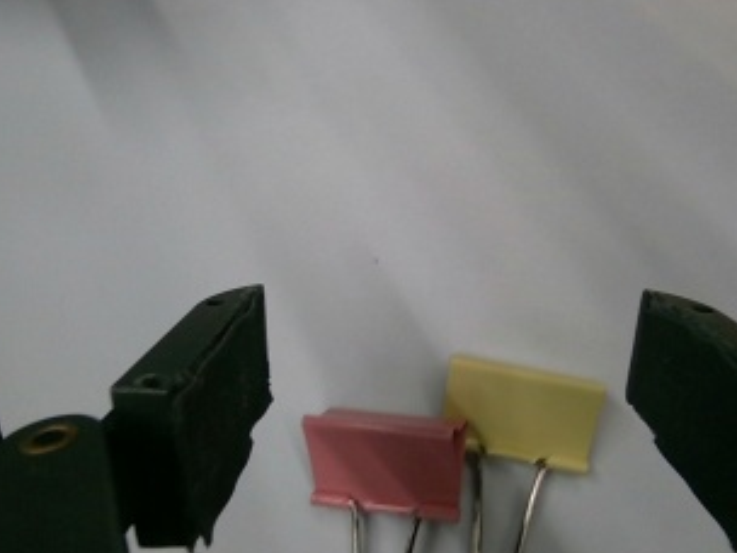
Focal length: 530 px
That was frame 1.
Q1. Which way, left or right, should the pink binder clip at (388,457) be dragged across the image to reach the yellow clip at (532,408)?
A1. right

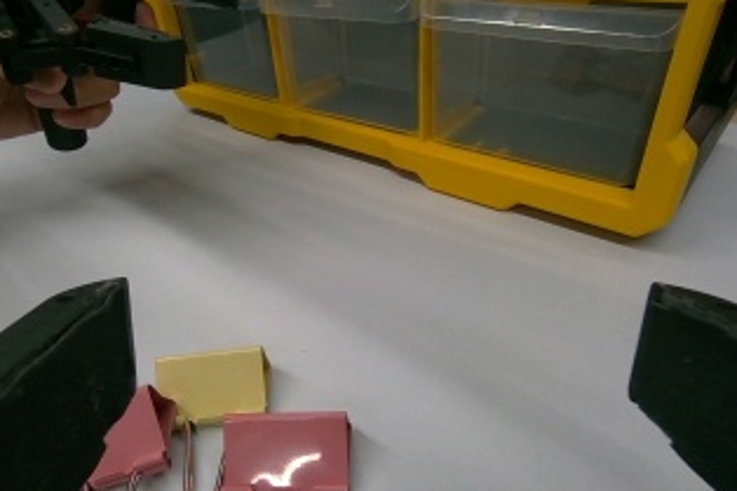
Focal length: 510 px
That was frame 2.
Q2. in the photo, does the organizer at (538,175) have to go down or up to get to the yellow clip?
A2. down

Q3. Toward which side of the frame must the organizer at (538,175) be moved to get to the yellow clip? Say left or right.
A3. left

